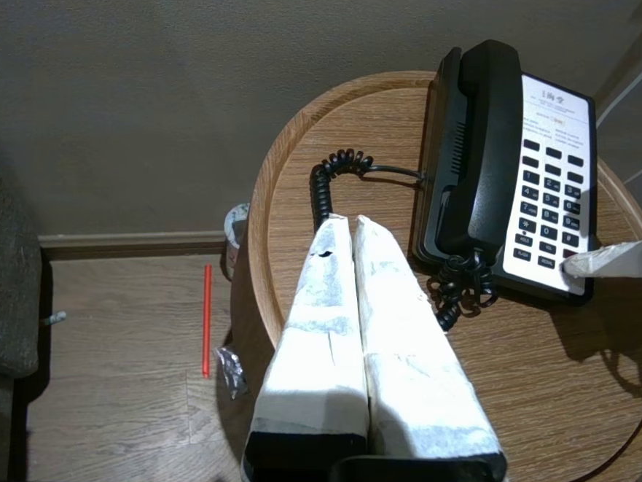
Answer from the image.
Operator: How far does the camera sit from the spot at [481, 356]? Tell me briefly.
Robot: The spot at [481, 356] sits about 37.0 centimetres away.
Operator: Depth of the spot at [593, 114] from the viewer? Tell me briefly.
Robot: Roughly 44.4 centimetres from the viewpoint.
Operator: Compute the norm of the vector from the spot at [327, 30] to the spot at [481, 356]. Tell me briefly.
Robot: Around 38.0 centimetres, point to point.
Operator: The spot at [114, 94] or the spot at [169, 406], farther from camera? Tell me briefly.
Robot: The spot at [169, 406], I'd say.
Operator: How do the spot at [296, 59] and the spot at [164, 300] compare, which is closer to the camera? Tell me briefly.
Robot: Should be the spot at [296, 59].
